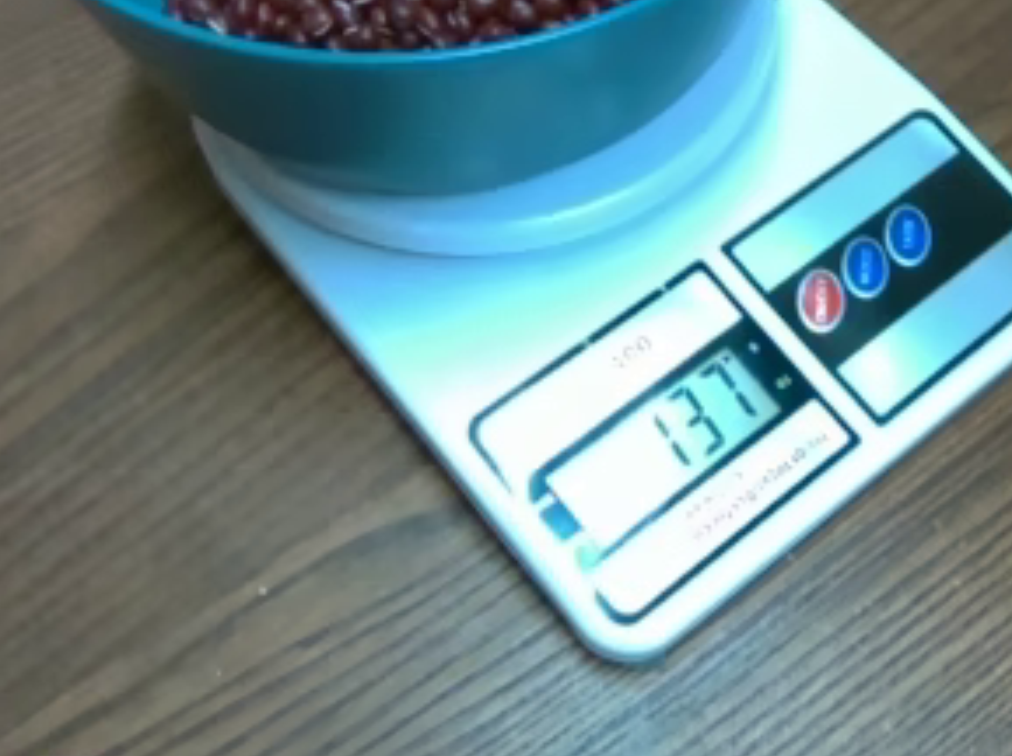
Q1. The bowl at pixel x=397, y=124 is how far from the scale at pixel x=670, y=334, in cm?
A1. Around 8.0 centimetres, point to point.

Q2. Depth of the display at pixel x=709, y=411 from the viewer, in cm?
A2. Depth: 25.0 centimetres.

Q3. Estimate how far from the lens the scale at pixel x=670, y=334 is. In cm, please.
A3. Estimated at 25.4 centimetres.

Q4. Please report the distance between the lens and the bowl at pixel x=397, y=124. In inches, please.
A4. 7.9 inches or so.

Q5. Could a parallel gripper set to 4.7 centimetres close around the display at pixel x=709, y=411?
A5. yes

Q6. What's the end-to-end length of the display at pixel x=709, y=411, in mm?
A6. Roughly 51 millimetres at its longest.

